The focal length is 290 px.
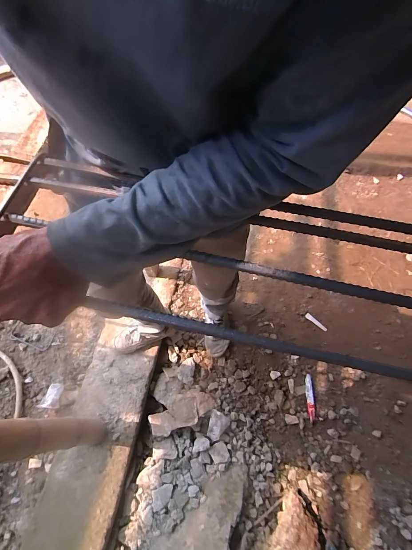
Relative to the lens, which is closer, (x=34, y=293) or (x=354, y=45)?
(x=354, y=45)

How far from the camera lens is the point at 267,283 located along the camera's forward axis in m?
1.32

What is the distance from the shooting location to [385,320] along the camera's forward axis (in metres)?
1.28

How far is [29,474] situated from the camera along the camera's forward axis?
3.306 ft

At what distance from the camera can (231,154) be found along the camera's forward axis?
26.6 centimetres

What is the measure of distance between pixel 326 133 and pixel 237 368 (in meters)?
1.06

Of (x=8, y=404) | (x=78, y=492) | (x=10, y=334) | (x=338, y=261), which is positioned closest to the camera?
(x=78, y=492)

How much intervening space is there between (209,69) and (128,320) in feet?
3.57

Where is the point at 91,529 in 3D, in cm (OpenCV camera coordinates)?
(-35.1, 78.0, 90.4)

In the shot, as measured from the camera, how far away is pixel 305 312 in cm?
126.6

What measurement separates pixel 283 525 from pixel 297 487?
123 millimetres

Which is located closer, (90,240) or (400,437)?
(90,240)

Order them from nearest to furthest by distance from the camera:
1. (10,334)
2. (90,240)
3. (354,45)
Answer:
(354,45) < (90,240) < (10,334)

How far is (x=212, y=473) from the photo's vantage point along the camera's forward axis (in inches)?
40.33

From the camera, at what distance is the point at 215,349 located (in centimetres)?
115.8

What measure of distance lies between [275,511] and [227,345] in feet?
1.83

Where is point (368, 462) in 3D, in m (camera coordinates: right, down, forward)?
(0.542, 0.627, 0.985)

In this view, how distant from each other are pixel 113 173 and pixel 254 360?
975mm

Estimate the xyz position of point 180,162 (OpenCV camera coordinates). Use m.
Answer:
(-0.024, -0.108, 0.284)

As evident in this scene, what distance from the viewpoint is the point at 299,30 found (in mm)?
176

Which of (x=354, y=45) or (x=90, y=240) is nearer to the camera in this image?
(x=354, y=45)

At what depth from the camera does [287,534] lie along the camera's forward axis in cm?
89.0

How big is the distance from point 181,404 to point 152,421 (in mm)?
118
